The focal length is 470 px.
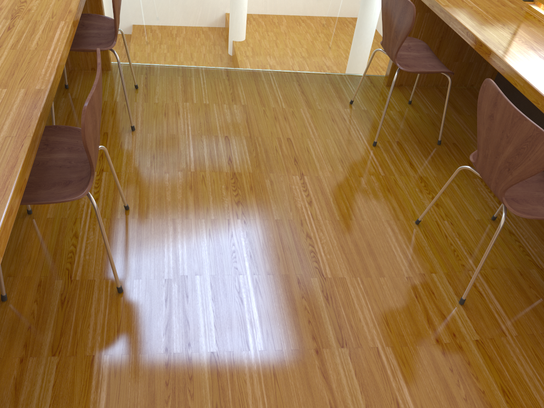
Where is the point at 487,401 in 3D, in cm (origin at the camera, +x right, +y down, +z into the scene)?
(65, 60, 143)

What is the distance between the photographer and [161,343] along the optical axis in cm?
147

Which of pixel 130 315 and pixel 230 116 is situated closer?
pixel 130 315

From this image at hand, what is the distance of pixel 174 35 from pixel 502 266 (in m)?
2.07

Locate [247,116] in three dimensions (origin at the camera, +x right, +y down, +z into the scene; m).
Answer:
(-0.13, -0.46, 2.49)

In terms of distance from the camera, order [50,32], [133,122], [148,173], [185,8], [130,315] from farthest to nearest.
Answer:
[185,8]
[133,122]
[148,173]
[50,32]
[130,315]

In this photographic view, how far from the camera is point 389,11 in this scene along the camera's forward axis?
2.16 metres

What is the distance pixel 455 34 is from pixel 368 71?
0.53 m

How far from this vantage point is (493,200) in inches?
85.2

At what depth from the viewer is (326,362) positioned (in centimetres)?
148

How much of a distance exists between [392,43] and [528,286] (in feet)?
3.99

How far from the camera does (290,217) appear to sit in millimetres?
1947

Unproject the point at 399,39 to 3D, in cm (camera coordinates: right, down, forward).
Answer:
(58, -74, 212)

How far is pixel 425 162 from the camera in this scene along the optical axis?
7.66ft

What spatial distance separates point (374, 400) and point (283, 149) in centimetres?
126

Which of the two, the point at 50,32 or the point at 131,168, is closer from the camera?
the point at 50,32

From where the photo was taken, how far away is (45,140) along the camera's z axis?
1549 millimetres

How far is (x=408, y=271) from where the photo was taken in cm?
179

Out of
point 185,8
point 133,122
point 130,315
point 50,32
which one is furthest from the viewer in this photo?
point 185,8

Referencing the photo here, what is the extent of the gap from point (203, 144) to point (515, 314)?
1.50 m

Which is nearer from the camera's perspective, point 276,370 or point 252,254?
point 276,370

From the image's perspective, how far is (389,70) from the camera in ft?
9.30

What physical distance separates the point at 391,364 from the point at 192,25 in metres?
2.09
